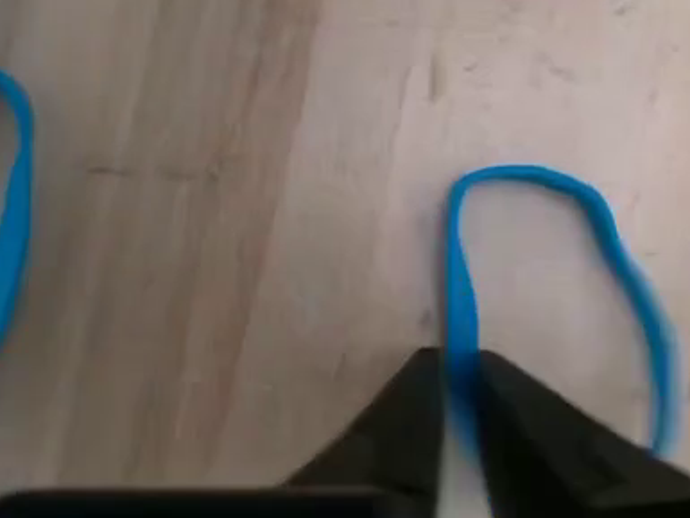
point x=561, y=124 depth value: 111 millimeters.
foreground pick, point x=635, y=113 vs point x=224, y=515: Point x=224, y=515.
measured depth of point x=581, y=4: 112 millimeters.
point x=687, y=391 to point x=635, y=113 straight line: 58 millimeters.
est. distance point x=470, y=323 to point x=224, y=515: 79 millimeters.
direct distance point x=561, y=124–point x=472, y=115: 18 millimeters.
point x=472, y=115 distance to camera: 110 millimeters.
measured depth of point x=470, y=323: 108 millimeters.
